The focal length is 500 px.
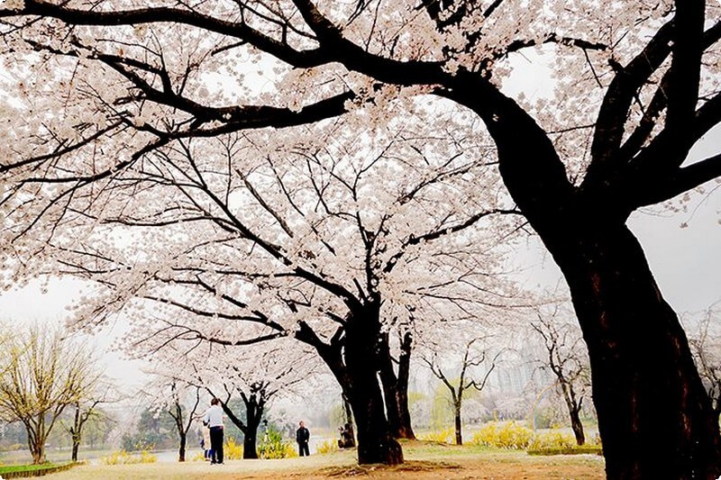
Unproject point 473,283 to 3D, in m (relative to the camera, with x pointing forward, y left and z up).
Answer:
(12.84, -2.93, -1.12)

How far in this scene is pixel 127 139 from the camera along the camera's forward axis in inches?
210

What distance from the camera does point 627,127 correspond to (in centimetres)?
621

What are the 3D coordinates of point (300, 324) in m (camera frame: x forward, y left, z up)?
(9.55, 1.16, -1.63)

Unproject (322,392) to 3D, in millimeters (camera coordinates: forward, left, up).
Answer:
(31312, 2421, -9628)

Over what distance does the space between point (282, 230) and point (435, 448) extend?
8308 mm

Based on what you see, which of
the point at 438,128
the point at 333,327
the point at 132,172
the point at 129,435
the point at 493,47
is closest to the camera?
the point at 493,47

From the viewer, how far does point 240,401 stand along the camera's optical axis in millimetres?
46312

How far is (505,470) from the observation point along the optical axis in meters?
7.70

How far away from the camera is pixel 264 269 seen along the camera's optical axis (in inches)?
341

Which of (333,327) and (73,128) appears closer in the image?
(73,128)

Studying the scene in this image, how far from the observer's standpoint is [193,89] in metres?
6.44

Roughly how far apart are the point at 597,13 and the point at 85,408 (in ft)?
79.3

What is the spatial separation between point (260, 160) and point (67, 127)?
15.0 ft

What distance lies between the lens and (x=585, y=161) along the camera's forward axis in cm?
746

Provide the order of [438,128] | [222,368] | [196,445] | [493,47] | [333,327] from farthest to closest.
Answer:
[196,445], [222,368], [333,327], [438,128], [493,47]

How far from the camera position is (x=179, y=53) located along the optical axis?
16.1ft

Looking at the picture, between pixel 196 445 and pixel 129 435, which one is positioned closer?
pixel 129 435

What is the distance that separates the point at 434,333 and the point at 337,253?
958 cm

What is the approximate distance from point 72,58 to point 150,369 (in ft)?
68.2

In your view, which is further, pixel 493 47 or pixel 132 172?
pixel 132 172

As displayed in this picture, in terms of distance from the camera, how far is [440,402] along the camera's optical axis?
118ft

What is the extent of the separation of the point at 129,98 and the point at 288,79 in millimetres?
1304
